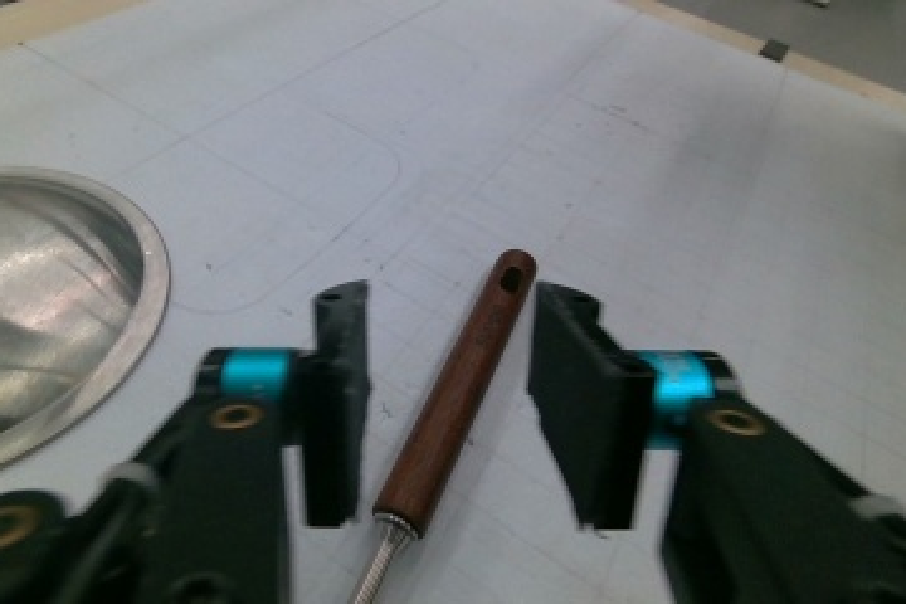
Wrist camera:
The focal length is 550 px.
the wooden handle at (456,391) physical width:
1.6 cm
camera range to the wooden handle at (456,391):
18.5 cm
